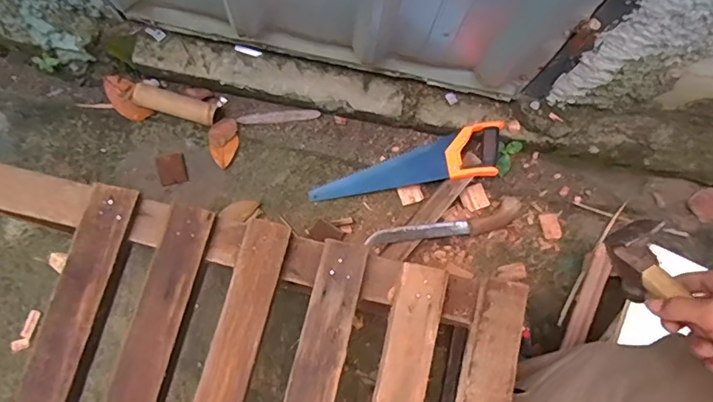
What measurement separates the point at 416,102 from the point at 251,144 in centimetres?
38.1

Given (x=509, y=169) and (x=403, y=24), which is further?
(x=509, y=169)

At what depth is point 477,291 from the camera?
2.155 ft

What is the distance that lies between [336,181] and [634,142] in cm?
65.9

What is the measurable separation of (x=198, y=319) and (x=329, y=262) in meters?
0.528

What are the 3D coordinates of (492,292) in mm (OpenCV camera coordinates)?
(174, 117, 644)

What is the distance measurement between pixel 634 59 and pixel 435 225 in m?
0.466

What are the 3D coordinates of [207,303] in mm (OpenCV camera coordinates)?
(-313, 216, 1059)

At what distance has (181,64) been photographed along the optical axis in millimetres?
1092

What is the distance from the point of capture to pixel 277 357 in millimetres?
1020

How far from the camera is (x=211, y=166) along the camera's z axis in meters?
1.102

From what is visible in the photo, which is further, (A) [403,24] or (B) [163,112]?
(B) [163,112]

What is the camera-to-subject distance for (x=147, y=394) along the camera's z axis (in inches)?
23.84

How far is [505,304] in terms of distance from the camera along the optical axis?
2.105 ft

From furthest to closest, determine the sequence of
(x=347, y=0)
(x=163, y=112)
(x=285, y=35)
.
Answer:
(x=163, y=112), (x=285, y=35), (x=347, y=0)

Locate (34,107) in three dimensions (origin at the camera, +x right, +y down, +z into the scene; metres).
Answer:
(-0.723, -0.211, 1.129)

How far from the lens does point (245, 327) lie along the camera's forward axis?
24.65 inches

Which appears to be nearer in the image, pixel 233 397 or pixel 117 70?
pixel 233 397

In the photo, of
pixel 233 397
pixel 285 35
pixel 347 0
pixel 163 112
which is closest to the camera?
pixel 233 397

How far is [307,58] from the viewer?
1.080 metres

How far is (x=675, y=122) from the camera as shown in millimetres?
1077

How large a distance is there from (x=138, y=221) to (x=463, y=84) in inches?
27.71

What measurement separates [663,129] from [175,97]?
1067mm
